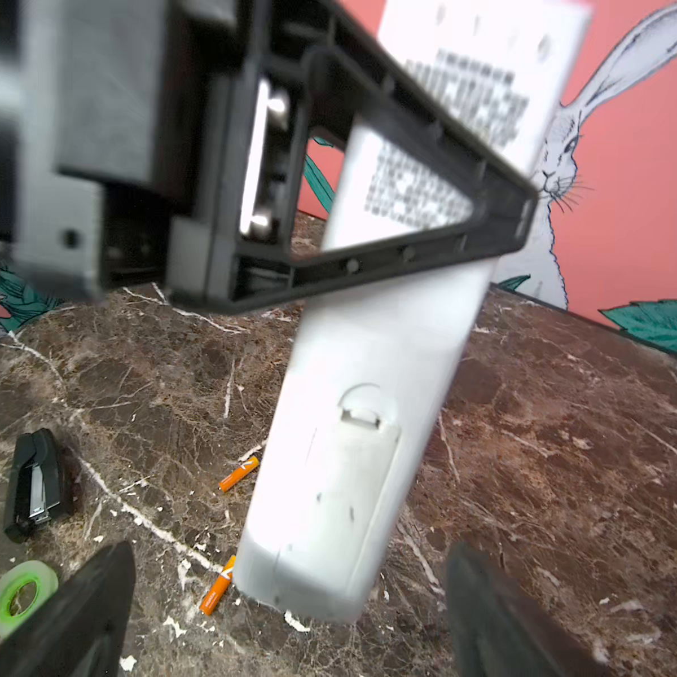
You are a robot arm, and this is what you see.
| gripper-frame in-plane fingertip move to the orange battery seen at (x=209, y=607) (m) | left by 0.058, down by 0.213 |
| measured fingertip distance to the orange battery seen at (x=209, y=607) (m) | 0.251 |
